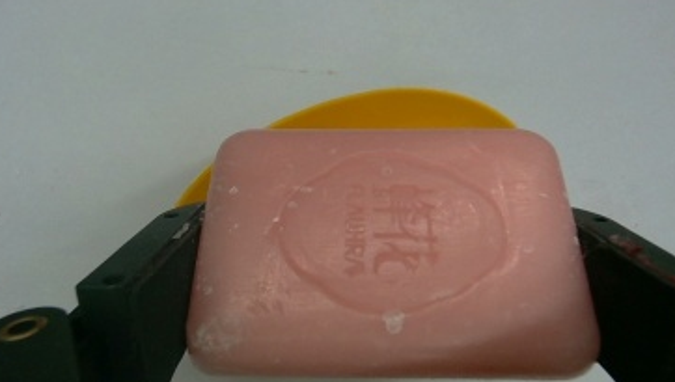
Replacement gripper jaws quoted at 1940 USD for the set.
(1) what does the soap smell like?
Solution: can't tell from a photo
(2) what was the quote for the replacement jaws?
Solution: 1940 USD
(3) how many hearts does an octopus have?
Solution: An octopus has three hearts.
(4) What's the range from the camera to the pink soap bar at pixel <390, 258> (inches)?
Solution: 2.9 inches.
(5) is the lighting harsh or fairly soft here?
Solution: fairly soft, a bit dim
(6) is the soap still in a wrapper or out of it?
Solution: It's unwrapped, with the bare bar showing.
